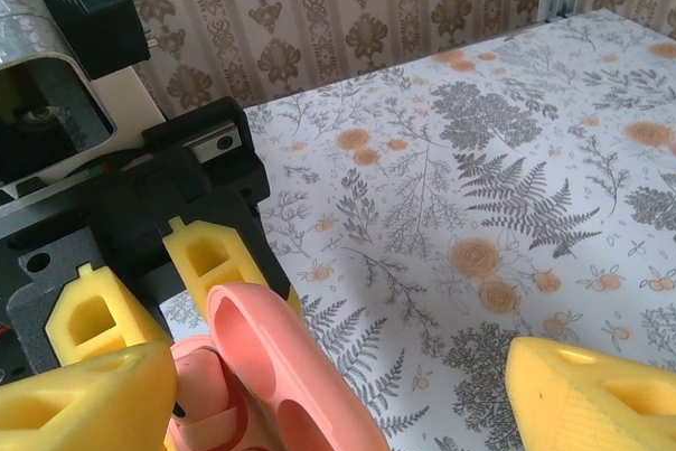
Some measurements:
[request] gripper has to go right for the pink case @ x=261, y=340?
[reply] No
